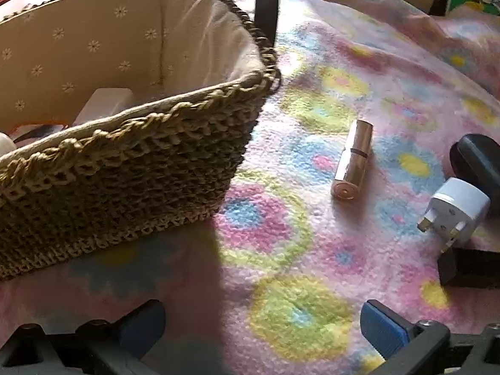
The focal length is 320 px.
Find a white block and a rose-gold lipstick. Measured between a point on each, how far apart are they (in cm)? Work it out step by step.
White block: pixel (105, 103), depth ≈ 18.4 cm
Rose-gold lipstick: pixel (352, 161), depth ≈ 20.5 cm
Offset in the image plane ≈ 17.2 cm
Depth offset = 20.5 − 18.4 = 2.1 cm
Distance = √(offset in the image plane² + depth offset²) = √(17.2² + 2.1²) = 17.3 cm
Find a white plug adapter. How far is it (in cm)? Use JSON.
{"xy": [458, 211], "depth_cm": 17.6}
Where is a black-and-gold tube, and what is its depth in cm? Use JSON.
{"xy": [479, 269], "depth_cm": 16.9}
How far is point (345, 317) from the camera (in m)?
0.17
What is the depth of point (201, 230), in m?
0.18
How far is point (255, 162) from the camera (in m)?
0.21
